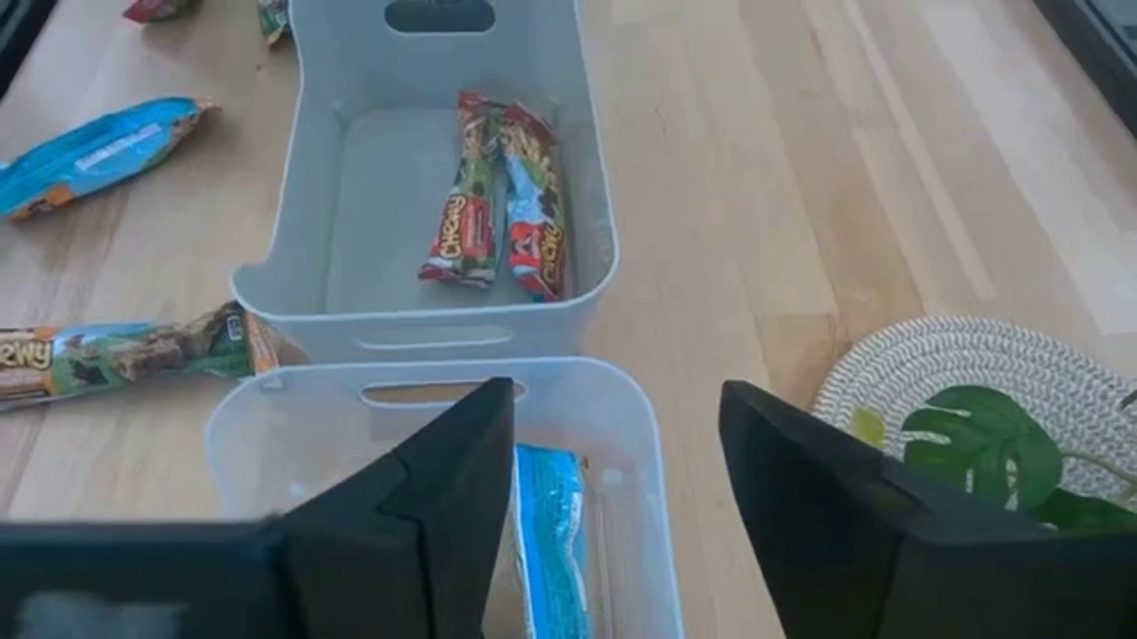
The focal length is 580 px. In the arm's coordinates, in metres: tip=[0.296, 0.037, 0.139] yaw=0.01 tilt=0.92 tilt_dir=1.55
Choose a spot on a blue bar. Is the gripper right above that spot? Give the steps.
Blue bar: at (551, 533)
Going straight down, the gripper lands at: (585, 550)
Error right in the picture ≈ -0.013 m
Error up in the picture ≈ 0.004 m
Picture right, in the arm's axes = (cos(yaw), sin(yaw)) = (cos(0.01), sin(0.01)) = (1.000, 0.010)
Picture up, in the arm's axes = (-sin(yaw), cos(yaw)) = (-0.010, 1.000)
Move = error right × picture right + error up × picture up = -0.013 × (1.000, 0.010) + 0.004 × (-0.010, 1.000) = (-0.013, 0.004) m
Target = tip + move = (0.296, 0.037) + (-0.013, 0.004) = (0.283, 0.041) m
Distance to move = √((-0.013)² + 0.004²) = 0.014 m
Lined up (within 0.02 m)? 0.014 < 0.02, so yes
